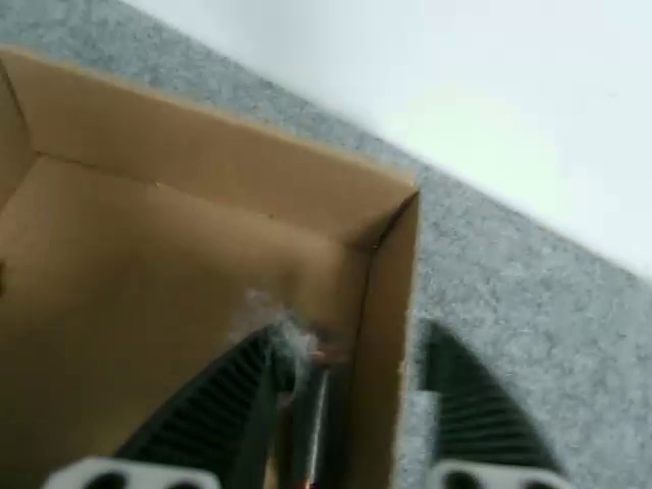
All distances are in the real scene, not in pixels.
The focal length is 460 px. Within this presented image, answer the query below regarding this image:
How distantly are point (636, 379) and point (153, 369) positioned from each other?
221 millimetres

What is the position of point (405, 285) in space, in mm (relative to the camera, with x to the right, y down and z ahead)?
(24, 14, 162)

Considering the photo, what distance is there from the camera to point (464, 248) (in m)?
0.237

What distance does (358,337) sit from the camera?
195 millimetres

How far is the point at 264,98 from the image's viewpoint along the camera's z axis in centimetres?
24.9

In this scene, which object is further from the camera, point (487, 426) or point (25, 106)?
point (25, 106)

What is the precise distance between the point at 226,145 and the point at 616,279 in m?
0.217

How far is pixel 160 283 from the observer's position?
18.4 centimetres

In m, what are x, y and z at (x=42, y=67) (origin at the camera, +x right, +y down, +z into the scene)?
(-0.102, -0.061, 0.158)

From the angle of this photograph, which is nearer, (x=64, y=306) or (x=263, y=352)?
(x=263, y=352)

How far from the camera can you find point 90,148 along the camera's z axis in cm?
18.8

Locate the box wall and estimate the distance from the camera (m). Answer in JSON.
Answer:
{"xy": [382, 296], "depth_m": 0.183}

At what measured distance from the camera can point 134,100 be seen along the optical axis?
6.41 inches

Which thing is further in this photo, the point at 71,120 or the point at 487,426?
the point at 71,120

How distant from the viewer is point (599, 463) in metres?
0.198

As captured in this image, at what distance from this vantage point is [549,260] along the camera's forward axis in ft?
0.809

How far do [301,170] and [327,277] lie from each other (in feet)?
0.169

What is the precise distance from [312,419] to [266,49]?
175mm
